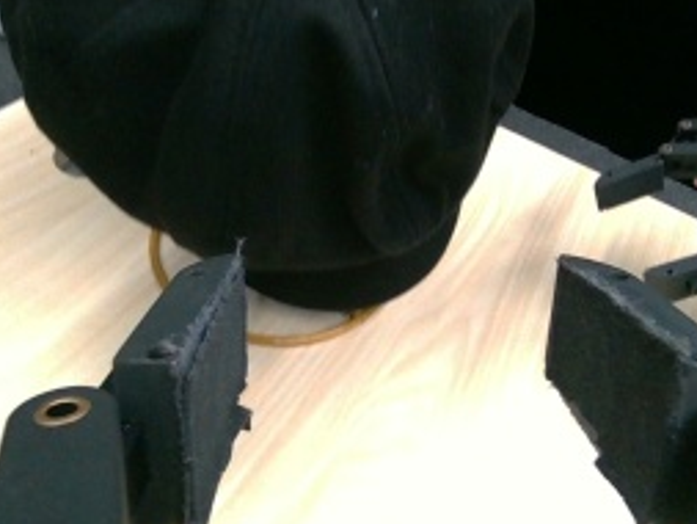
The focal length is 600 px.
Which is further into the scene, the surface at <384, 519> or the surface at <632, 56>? It would be the surface at <632, 56>.
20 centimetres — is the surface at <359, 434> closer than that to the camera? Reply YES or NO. NO.
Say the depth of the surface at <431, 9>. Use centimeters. Looks like 19.9 centimetres.
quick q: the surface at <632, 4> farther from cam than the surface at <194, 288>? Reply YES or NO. YES.
